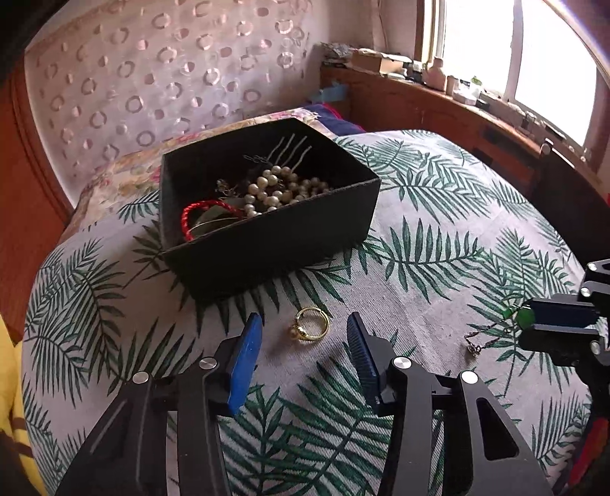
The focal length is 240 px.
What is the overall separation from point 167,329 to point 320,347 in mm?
98

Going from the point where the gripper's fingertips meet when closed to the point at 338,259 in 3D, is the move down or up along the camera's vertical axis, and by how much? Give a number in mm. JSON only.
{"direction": "up", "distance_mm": 35}

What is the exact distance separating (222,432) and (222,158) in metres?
0.207

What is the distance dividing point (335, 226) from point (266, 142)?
0.117 m

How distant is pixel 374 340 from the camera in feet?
0.298

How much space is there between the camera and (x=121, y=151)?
1.304m

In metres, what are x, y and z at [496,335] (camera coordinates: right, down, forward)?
(0.137, 0.054, 0.119)

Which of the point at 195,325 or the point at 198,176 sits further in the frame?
the point at 198,176

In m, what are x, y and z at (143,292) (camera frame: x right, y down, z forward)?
(-0.122, 0.024, 0.146)

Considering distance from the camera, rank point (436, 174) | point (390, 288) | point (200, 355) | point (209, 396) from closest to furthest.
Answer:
1. point (209, 396)
2. point (200, 355)
3. point (390, 288)
4. point (436, 174)

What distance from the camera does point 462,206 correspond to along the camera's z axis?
0.203 metres

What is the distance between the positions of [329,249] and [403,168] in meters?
0.165

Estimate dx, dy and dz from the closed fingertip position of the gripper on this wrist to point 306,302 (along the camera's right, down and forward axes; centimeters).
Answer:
(0.1, -0.9, 1.2)

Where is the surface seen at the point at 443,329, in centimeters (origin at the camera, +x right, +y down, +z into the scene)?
(8.9, 4.5, 12.7)

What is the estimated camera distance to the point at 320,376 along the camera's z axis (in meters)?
0.115

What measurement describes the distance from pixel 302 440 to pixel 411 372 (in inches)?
2.72

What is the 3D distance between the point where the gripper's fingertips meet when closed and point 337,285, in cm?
3.4

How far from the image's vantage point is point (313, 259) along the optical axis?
0.511 ft

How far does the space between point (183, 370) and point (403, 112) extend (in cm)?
162.7

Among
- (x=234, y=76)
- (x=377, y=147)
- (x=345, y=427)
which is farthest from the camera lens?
(x=234, y=76)

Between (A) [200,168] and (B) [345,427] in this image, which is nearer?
(B) [345,427]

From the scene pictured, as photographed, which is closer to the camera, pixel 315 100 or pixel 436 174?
pixel 436 174

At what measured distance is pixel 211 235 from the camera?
0.332 ft

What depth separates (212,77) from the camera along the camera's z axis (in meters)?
1.296

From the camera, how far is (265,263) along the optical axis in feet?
0.444

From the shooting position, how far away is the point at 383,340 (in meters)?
0.091

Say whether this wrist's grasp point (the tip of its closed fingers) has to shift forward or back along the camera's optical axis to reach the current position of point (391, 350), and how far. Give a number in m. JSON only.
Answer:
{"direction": "back", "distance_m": 0.046}
